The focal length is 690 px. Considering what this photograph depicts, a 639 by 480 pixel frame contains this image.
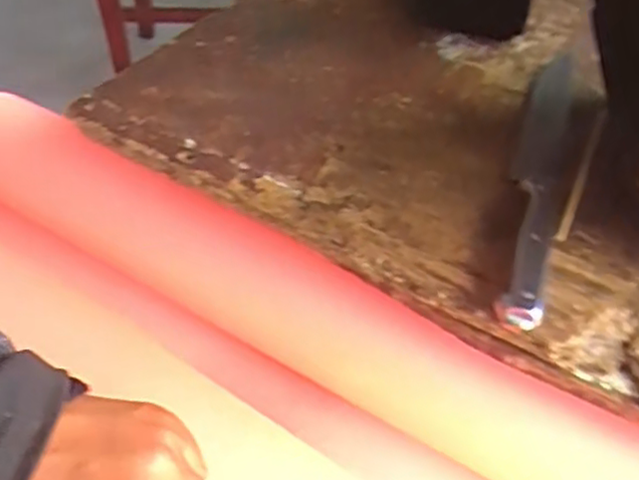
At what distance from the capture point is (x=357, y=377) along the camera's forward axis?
0.492 metres

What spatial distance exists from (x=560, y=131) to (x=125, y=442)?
347mm

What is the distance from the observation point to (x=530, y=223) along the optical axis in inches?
15.47

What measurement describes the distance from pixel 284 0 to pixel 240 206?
0.264 metres

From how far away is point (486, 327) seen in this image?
37.0 cm

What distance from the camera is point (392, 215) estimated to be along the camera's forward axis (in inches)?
16.32

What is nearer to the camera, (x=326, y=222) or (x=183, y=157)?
(x=326, y=222)

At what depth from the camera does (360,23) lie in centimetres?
57.4

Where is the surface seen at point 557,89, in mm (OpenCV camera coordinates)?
(180, -114, 515)

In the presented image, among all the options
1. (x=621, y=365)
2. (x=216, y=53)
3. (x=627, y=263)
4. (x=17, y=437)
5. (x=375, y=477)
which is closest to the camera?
(x=17, y=437)

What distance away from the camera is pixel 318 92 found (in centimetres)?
50.8

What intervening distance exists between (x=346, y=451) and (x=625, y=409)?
0.608 ft

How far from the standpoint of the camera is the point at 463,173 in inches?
17.65

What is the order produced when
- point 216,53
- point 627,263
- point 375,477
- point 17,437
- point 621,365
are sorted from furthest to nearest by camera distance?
point 216,53, point 375,477, point 627,263, point 621,365, point 17,437

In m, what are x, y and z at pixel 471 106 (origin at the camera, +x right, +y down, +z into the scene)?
(0.110, -0.097, 0.494)

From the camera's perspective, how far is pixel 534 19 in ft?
1.898

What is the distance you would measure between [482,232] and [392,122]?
118mm

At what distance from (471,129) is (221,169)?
0.174 metres

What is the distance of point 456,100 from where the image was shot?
1.624 ft

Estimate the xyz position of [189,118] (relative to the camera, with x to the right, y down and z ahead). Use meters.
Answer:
(-0.092, -0.087, 0.488)

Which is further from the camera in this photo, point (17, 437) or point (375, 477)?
point (375, 477)

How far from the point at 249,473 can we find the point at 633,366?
0.796 ft

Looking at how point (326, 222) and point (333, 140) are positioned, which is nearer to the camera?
point (326, 222)
